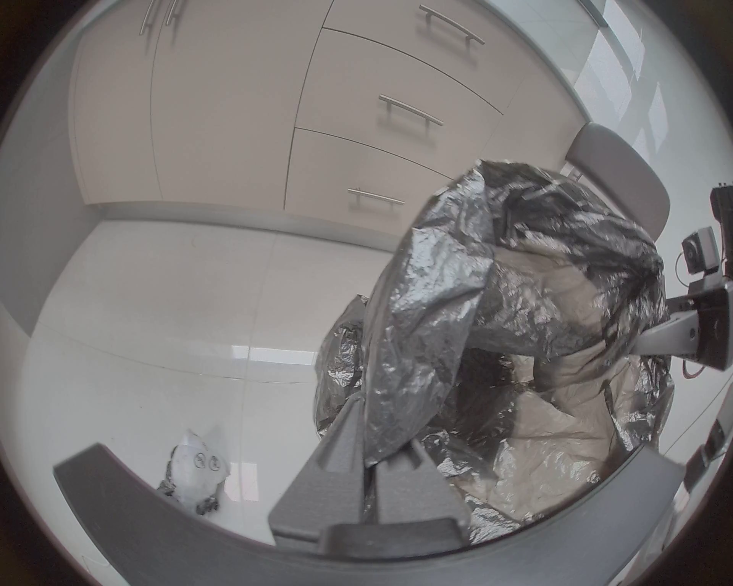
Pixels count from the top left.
1. Which is further off, the spot at pixel (253, 325) or the spot at pixel (305, 316)?
The spot at pixel (305, 316) is the farther one.
2. Looking at this photo, what's the depth of the spot at pixel (441, 151)?
16.1 inches.
3. distance the spot at pixel (253, 325) and the spot at pixel (441, 151)
Roughly 23.9 inches in a straight line.
4. How far apart are the spot at pixel (359, 175) and the spot at pixel (305, 316) in real space, point to point?
Somewhere around 14.5 inches.
5. Given the spot at pixel (293, 264) and the spot at pixel (368, 156), return the one closer to the camera.
It looks like the spot at pixel (368, 156) is nearer.
